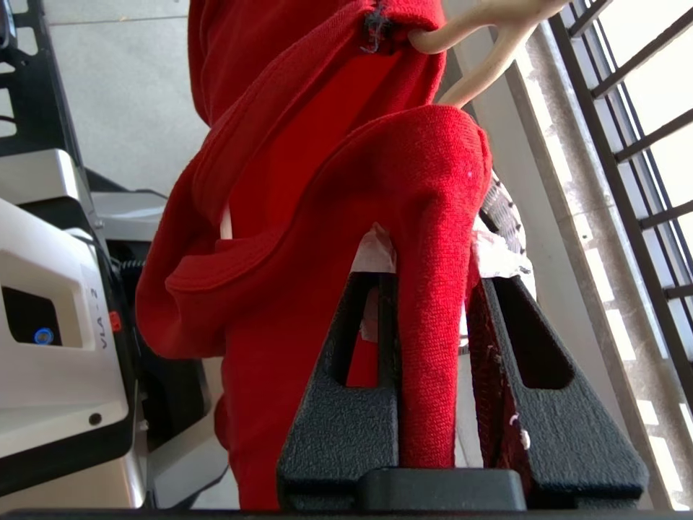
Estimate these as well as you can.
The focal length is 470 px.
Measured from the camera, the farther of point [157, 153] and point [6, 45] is point [157, 153].
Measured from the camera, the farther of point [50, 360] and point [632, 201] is point [632, 201].
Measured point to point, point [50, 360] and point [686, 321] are 880 mm apart.
